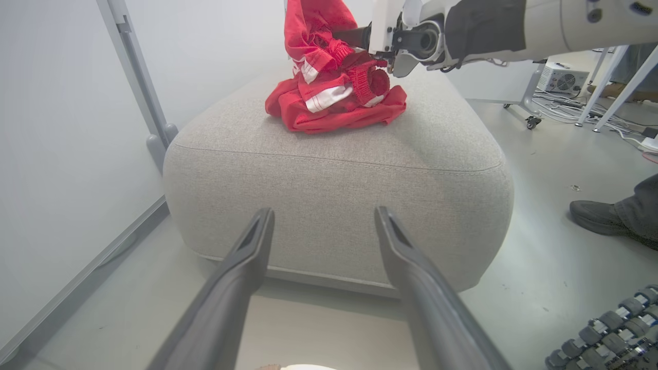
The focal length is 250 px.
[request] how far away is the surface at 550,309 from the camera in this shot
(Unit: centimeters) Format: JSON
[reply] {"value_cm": 50.5}
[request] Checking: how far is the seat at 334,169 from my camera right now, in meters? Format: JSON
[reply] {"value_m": 0.335}
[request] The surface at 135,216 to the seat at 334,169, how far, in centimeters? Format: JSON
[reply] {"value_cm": 58.2}
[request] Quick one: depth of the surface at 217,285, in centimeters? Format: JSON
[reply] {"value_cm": 6.9}
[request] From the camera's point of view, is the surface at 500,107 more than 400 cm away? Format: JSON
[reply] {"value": false}
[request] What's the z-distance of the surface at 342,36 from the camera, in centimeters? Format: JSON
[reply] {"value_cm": 32.9}
